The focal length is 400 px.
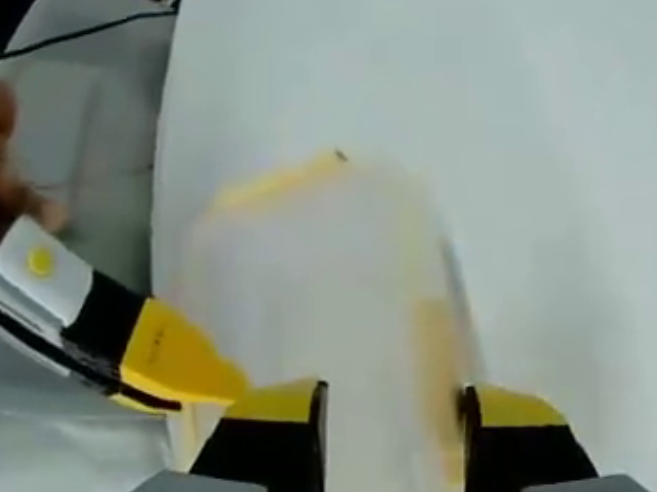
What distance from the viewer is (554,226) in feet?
0.566

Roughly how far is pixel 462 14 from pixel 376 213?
144 mm

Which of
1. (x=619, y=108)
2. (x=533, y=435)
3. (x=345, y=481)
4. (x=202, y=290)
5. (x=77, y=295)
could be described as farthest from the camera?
(x=202, y=290)

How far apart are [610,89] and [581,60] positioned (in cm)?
2.5

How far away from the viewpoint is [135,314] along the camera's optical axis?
0.373 feet

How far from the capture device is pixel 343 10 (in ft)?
0.885

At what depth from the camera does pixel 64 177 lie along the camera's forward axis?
30.0 cm

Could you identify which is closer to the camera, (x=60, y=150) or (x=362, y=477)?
(x=362, y=477)

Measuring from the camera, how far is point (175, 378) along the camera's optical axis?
114 mm

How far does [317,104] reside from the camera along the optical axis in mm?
258

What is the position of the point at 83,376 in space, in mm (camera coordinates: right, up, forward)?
(-113, -61, 155)

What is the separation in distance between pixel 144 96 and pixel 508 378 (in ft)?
1.330

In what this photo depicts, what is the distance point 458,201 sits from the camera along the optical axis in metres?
0.199

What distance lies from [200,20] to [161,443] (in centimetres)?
40.2

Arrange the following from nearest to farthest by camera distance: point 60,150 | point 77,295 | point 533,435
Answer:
point 533,435 → point 77,295 → point 60,150

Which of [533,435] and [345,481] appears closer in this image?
[533,435]

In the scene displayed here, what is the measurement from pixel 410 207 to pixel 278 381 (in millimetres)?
125

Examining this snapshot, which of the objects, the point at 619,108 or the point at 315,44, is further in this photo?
the point at 315,44

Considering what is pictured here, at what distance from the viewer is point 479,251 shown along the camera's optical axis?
0.619ft

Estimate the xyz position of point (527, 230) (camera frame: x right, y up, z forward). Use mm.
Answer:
(95, 6, 179)

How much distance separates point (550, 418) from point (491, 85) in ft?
0.609

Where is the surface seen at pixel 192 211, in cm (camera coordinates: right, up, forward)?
(-10.4, 2.4, 29.5)

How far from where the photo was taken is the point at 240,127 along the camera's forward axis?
291 mm
